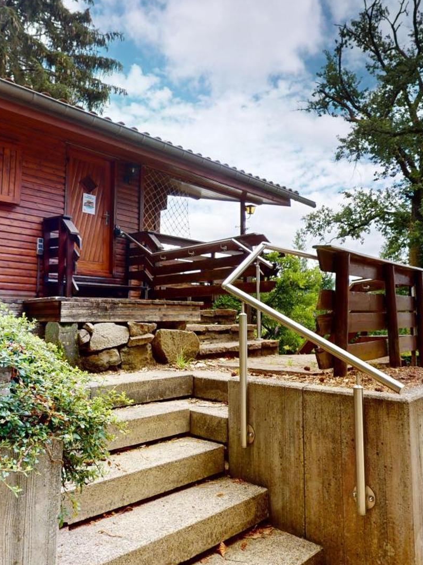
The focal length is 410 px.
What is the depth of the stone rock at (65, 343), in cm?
375.8
